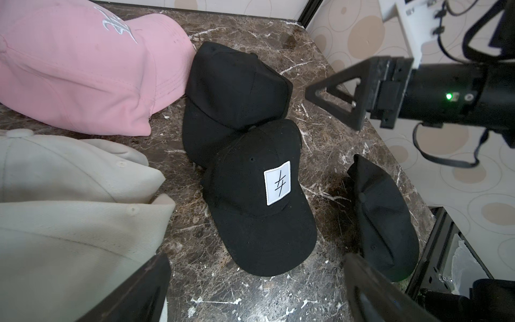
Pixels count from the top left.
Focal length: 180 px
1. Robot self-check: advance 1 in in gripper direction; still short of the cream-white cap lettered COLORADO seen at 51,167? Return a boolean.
True
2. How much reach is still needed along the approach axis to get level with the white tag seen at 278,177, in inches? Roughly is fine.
~6 in
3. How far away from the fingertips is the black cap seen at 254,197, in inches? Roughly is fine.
~6 in
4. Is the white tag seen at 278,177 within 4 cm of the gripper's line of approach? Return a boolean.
False
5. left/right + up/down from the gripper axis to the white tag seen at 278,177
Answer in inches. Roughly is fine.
1 in to the right / 2 in down
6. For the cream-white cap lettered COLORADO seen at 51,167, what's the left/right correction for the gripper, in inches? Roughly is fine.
6 in to the left
